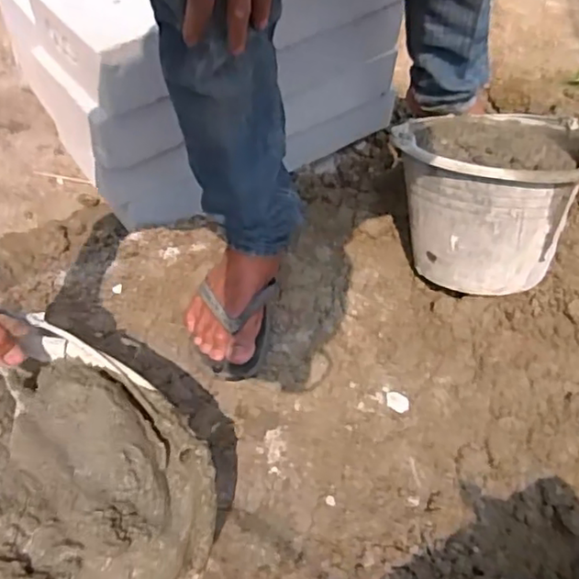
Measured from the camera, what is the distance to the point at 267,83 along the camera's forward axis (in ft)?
2.156

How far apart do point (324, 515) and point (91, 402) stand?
1.009 feet

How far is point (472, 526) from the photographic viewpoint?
662 millimetres

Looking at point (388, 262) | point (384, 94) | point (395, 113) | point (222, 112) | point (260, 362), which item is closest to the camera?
point (222, 112)

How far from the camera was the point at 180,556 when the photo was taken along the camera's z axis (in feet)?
1.587

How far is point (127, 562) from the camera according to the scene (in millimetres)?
489

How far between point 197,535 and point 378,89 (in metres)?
0.868

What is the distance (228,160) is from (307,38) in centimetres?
36.4

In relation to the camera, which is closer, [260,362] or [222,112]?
[222,112]

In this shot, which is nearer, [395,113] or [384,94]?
[384,94]

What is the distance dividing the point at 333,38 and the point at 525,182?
1.362 ft

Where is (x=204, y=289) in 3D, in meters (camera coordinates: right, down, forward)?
(-0.112, 0.000, 0.814)

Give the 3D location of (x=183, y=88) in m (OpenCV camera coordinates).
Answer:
(-0.106, -0.201, 0.620)

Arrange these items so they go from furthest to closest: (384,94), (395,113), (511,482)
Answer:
1. (395,113)
2. (384,94)
3. (511,482)

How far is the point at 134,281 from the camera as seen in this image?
2.996 feet

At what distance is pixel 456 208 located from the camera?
0.768 m

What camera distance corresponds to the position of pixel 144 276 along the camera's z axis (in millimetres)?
914

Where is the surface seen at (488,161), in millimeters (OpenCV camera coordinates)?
(266, -171, 821)

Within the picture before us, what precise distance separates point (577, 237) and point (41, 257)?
33.55 inches

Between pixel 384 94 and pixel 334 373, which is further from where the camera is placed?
pixel 384 94

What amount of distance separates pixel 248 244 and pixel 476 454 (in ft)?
1.238

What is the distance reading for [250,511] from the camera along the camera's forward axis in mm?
653

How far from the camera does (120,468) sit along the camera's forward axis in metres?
0.465
